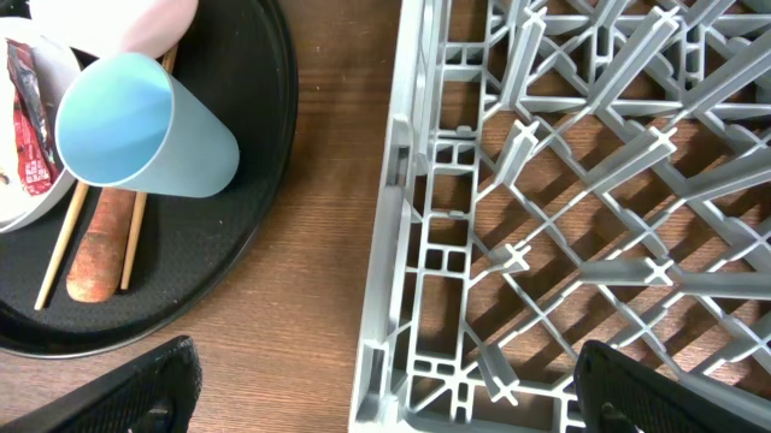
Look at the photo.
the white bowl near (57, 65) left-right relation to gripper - left
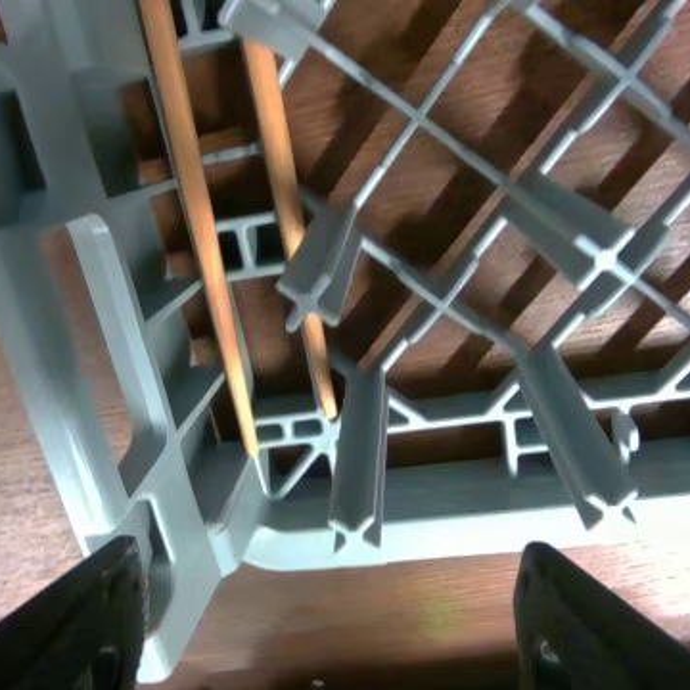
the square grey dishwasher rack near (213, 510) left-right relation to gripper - left
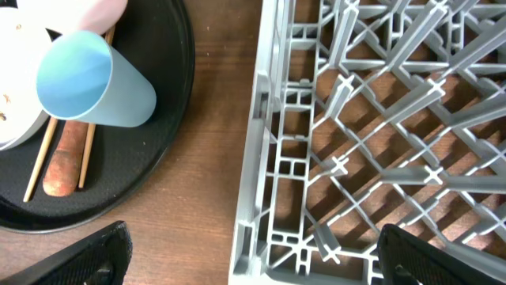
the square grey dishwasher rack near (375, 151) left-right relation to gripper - right
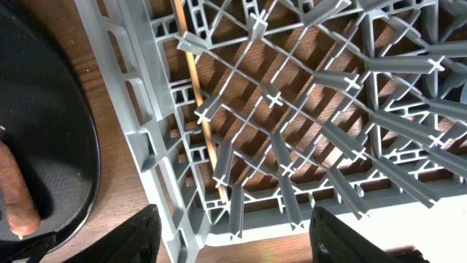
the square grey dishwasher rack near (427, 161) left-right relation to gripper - right
